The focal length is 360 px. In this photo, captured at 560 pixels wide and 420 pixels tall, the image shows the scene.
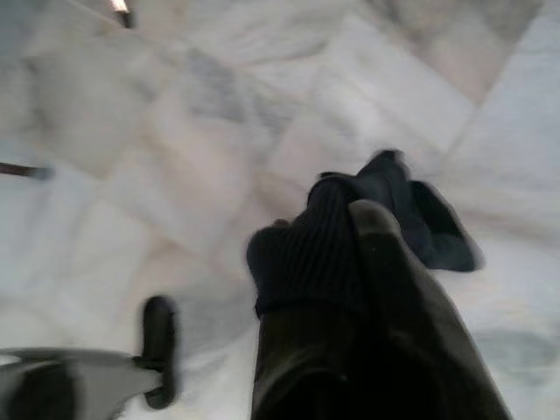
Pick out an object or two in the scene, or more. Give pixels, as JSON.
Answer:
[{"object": "black garment", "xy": [397, 198]}]

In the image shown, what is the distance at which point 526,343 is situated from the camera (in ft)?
1.943

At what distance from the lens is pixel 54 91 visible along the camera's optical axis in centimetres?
83.7

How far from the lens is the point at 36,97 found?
2.754 ft

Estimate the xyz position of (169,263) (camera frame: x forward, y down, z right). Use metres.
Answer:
(0.656, 0.107, -0.207)

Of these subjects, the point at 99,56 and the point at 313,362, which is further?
the point at 99,56

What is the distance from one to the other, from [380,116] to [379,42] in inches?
5.77

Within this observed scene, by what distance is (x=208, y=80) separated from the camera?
702 millimetres

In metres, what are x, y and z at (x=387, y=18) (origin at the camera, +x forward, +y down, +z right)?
(0.672, -0.356, 0.202)

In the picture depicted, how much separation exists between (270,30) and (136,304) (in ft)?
1.920

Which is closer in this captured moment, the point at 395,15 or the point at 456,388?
the point at 456,388

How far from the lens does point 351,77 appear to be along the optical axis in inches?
26.13

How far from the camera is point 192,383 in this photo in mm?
630

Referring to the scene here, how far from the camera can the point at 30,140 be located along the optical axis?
2.687 ft

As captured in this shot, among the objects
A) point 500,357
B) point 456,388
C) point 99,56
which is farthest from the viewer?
point 99,56

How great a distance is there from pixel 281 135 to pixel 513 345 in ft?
1.766

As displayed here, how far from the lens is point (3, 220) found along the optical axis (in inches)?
29.16

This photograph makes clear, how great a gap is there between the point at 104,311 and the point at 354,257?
0.710 m
